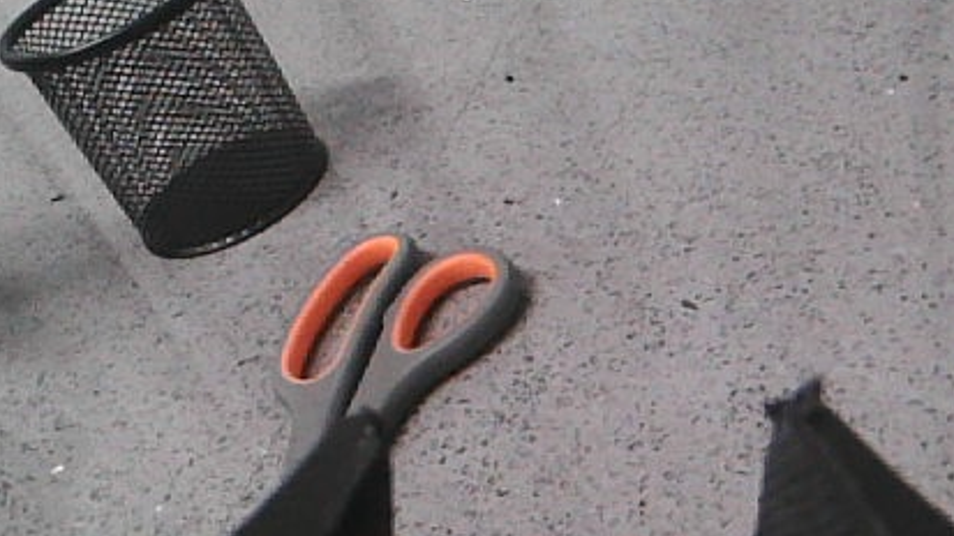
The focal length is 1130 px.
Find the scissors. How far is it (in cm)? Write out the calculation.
Location: (384, 368)
Opposite edges: (291, 420), (470, 249)
Size in the image = √((470 - 291)² + (420 - 249)²) = 248 px
Physical size ≈ 7.6 cm
Depth = focal length × physical size / size in the image = 1130 × 7.6 / 248 = 34.6 cm
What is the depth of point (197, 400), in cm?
37.1
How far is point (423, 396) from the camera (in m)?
0.339
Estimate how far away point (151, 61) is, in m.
0.401
